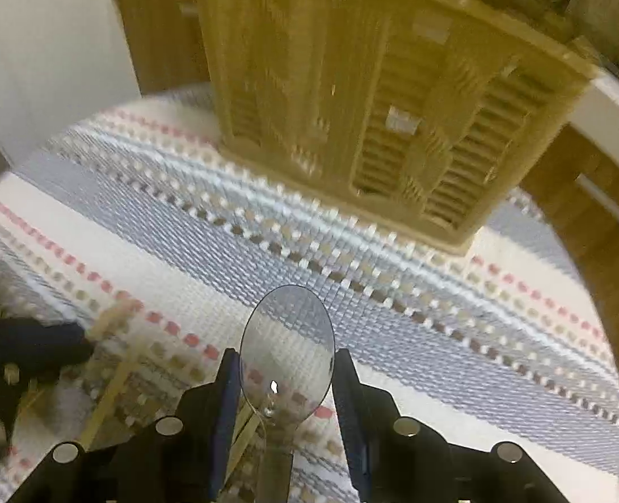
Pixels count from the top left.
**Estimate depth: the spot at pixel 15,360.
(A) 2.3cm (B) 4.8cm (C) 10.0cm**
(C) 10.0cm

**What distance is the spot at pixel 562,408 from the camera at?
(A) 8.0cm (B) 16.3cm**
(B) 16.3cm

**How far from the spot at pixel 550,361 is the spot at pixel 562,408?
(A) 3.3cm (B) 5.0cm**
(A) 3.3cm

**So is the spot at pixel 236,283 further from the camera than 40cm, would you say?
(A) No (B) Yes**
(A) No

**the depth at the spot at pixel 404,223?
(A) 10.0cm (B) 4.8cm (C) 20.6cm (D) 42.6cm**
(C) 20.6cm

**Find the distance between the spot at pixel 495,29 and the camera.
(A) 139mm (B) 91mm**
(B) 91mm

